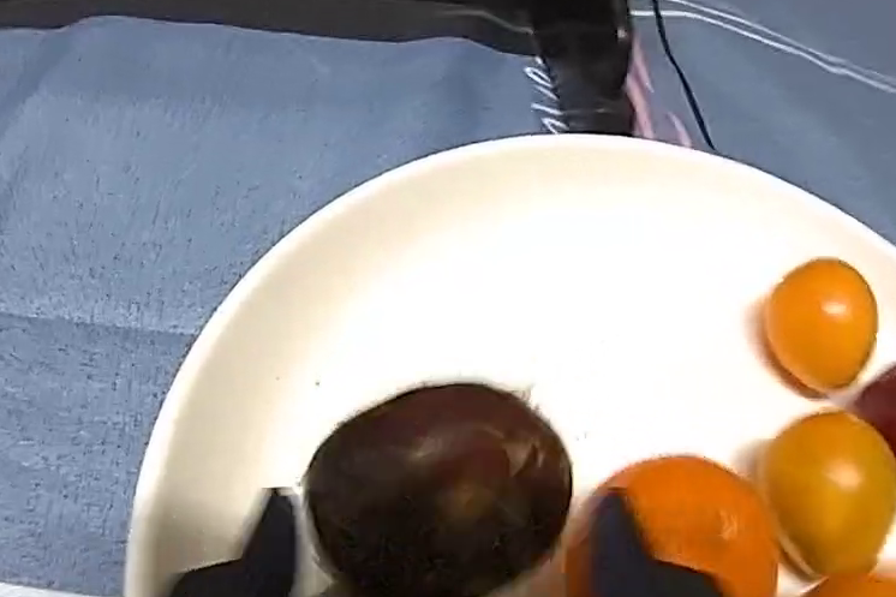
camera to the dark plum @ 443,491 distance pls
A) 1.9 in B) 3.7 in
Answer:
B
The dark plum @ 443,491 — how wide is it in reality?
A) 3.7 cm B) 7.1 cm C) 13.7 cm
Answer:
A
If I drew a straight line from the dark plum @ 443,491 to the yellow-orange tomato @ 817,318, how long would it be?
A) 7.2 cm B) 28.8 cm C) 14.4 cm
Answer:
C
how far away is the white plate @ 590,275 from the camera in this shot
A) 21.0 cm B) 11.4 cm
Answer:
A
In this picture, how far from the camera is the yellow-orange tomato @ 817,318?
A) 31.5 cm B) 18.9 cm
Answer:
B
